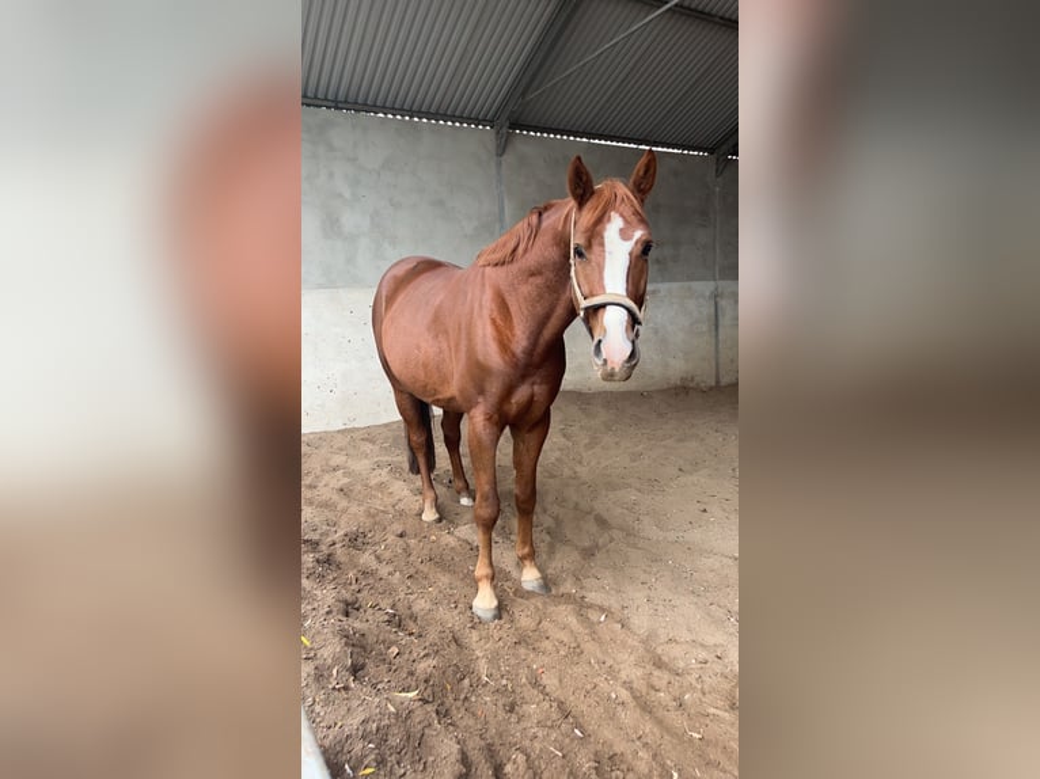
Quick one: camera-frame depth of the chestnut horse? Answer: 307 centimeters
